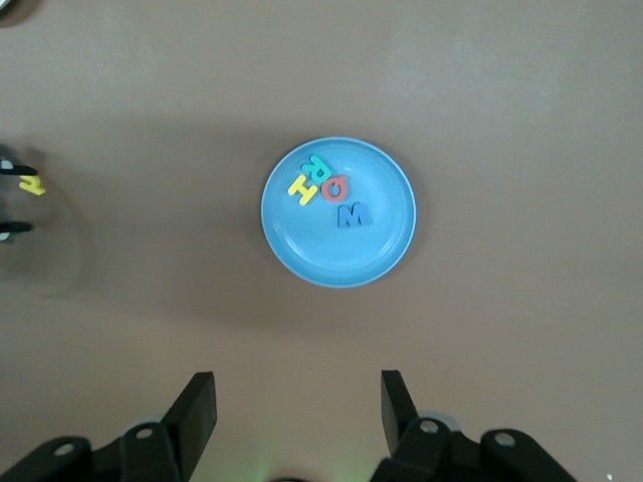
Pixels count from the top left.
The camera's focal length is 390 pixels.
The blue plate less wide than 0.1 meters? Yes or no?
no

